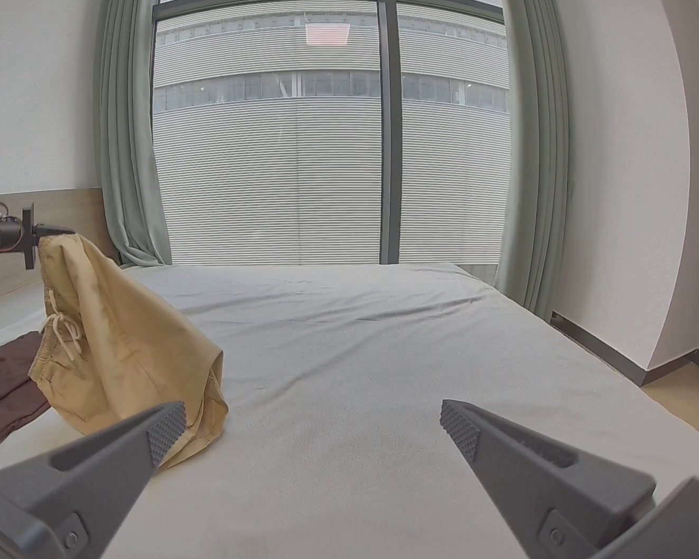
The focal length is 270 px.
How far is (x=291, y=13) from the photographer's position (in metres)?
1.17

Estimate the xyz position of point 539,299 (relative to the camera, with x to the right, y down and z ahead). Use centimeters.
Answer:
(118.8, 13.5, 156.0)

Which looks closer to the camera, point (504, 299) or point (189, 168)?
point (504, 299)

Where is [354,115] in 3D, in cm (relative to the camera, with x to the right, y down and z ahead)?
(4.8, -92.4, 141.0)

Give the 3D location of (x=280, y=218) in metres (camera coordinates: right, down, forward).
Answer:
(-0.394, -0.353, 1.521)

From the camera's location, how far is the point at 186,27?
107.7cm

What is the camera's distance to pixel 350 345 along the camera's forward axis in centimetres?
70.2

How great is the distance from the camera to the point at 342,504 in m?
0.31

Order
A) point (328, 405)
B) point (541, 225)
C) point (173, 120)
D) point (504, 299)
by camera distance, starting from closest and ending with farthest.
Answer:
1. point (328, 405)
2. point (504, 299)
3. point (173, 120)
4. point (541, 225)

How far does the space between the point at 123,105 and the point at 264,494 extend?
178.3cm

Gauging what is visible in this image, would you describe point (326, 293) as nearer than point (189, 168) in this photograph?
Yes

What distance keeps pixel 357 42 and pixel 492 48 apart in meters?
0.84

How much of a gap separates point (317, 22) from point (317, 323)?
1672 millimetres

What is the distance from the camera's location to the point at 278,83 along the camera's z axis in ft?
4.21

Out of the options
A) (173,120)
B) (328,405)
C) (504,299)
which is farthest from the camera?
(173,120)

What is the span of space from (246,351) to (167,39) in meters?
1.88

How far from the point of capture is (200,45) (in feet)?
3.70

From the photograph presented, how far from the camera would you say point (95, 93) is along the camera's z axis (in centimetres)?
94.0

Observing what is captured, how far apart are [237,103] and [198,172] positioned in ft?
1.50

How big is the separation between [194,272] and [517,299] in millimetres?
1852

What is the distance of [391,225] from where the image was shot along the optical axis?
148.9 cm

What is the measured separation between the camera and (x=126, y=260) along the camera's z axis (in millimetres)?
1257

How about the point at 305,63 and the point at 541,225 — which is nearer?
the point at 305,63
